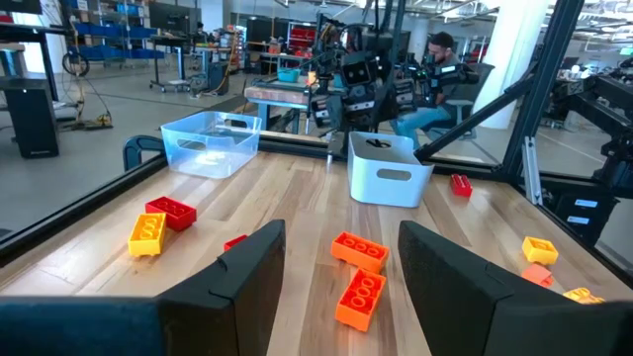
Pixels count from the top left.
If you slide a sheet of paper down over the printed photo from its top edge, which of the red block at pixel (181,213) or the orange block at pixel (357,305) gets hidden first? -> The red block
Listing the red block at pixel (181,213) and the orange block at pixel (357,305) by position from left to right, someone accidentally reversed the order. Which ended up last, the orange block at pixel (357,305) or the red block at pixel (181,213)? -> The red block
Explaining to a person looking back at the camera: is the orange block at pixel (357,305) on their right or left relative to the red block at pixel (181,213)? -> Left
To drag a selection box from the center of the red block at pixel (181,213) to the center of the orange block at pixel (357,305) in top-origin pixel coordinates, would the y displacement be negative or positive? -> Positive
